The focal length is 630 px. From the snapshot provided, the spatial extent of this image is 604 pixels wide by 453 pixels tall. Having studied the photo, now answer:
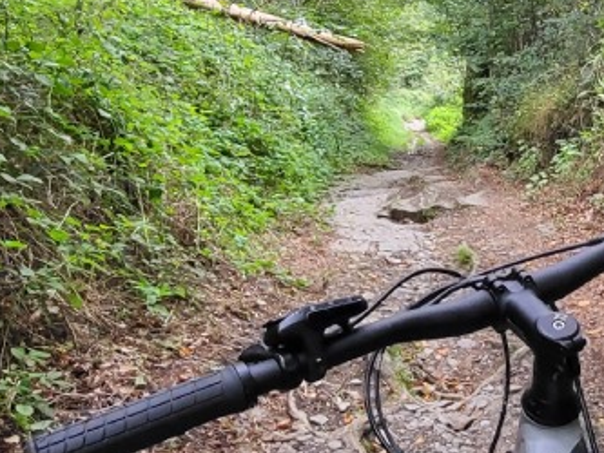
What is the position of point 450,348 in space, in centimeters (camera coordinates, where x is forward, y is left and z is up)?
(469, -108, -88)

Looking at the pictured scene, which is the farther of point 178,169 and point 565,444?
point 178,169

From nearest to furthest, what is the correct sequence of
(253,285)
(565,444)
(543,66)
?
(565,444), (253,285), (543,66)

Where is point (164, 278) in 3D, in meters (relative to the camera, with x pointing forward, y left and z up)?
(4.48, 0.97, -0.35)

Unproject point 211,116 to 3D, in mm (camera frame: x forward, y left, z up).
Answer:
(7872, 1138, 1389)

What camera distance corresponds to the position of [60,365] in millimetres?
3310

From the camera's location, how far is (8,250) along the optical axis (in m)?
3.31

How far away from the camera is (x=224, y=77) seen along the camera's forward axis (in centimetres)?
850

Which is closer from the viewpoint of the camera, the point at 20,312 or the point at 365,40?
the point at 20,312

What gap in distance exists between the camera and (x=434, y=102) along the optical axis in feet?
88.5

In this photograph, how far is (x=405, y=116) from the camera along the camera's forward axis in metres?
25.1

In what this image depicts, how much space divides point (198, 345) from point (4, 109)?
183cm

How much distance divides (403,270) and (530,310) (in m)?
5.07

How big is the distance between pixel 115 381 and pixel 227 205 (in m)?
2.65

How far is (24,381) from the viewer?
3.03m

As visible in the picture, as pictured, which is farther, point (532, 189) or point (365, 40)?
point (365, 40)

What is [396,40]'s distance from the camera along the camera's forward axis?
16301mm

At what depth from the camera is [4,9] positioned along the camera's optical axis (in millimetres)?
4099

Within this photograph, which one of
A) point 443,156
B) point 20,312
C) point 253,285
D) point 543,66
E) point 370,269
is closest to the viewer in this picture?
point 20,312

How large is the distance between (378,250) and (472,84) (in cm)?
796

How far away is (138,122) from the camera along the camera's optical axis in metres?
5.11

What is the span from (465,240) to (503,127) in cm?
489

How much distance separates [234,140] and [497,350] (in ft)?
14.9
